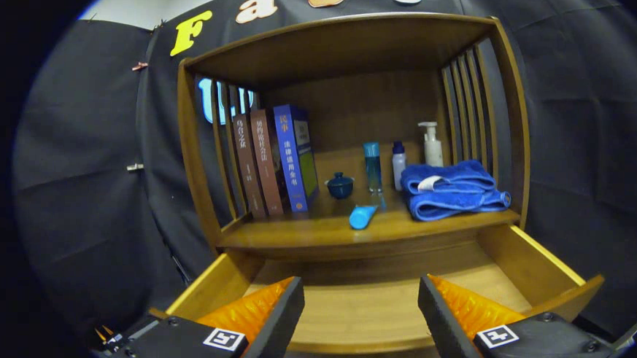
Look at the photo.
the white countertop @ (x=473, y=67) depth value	Not in frame.
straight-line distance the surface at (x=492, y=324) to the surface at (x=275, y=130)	56.8 cm.
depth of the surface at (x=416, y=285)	35.3 cm.
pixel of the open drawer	(x=363, y=312)
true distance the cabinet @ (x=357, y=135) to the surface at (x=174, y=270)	149.9 cm.
